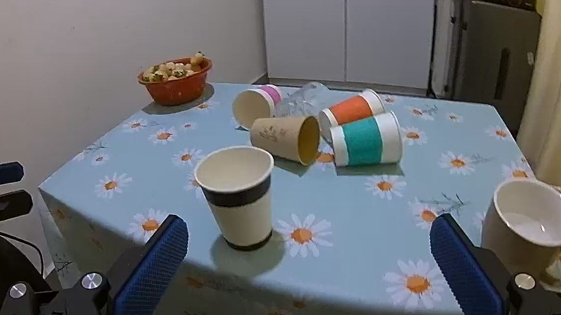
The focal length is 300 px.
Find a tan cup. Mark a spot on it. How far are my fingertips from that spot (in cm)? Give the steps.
Where the fingertips would meet: pixel (309, 219), depth ≈ 12.9 cm
Tan cup: pixel (289, 138), depth ≈ 40.9 cm
Ahead = object depth − fingertip depth = 40.9 − 12.9 = 28.0 cm
Right of the fingertips ≈ -2.4 cm
Down from the fingertips ≈ -3.3 cm
Total distance = √(ahead² + right² + down²) = √(28.0² + (-2.4)² + (-3.3)²) = 28.3 cm
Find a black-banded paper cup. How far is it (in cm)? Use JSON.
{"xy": [235, 178], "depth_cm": 29.6}
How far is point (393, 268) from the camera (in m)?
0.27
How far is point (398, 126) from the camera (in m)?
0.39
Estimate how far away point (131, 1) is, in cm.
83.0
